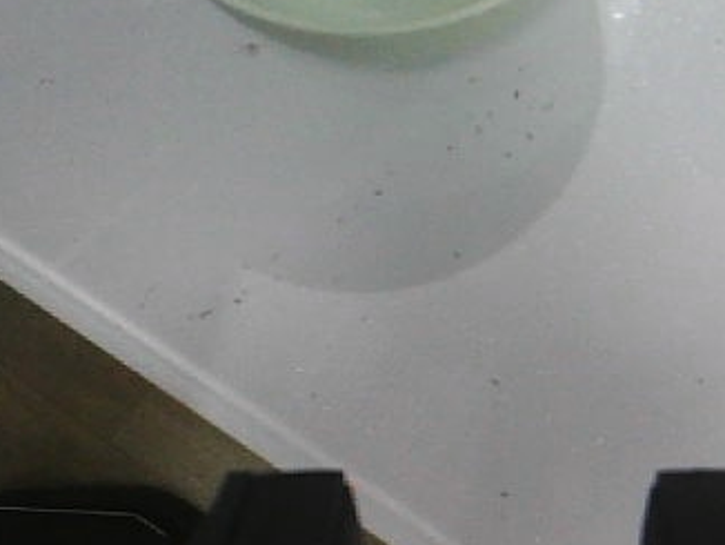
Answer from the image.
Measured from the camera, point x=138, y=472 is 101.2 centimetres away.
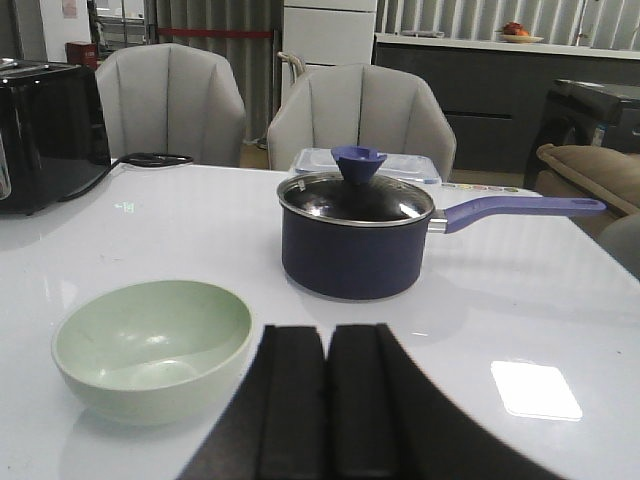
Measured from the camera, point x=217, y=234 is 64.4 centimetres away.
